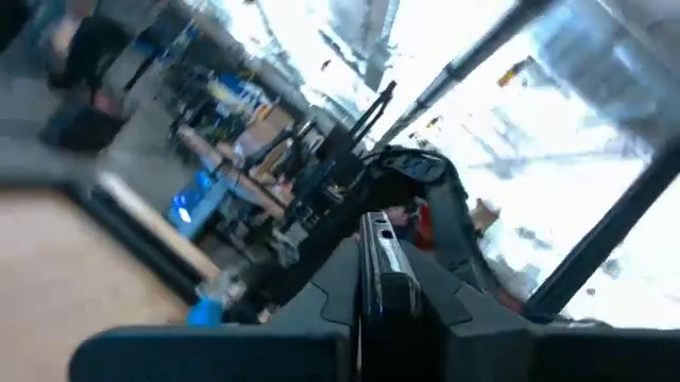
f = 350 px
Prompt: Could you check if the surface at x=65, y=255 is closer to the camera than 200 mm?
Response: No.

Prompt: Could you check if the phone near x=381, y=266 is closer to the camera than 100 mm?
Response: Yes.

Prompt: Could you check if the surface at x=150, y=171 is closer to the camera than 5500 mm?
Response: Yes.

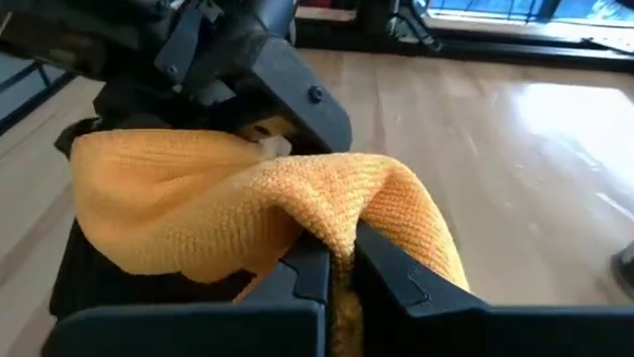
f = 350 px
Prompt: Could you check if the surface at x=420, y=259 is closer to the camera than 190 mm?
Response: Yes.

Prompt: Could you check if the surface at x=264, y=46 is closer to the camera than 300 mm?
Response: Yes.

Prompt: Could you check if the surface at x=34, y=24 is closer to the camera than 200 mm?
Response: Yes.

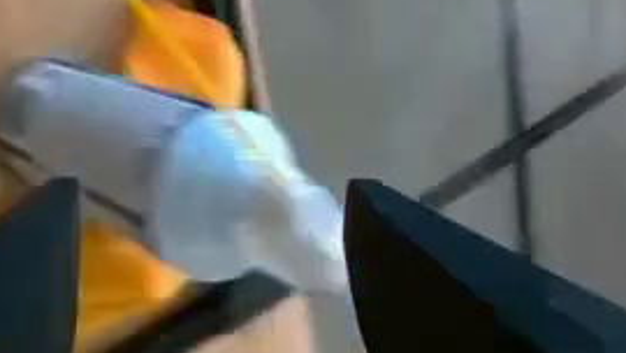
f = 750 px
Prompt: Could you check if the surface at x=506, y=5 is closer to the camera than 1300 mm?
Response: No.

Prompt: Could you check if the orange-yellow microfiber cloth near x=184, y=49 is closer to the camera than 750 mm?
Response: Yes.

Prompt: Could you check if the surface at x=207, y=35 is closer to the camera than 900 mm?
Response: Yes.

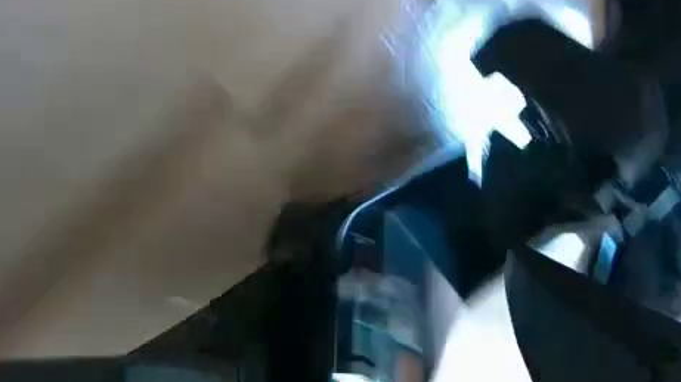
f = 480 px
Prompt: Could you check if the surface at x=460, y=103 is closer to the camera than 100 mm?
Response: No.

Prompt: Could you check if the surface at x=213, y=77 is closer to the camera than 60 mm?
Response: No.

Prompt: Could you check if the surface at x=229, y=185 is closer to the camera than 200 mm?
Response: Yes.

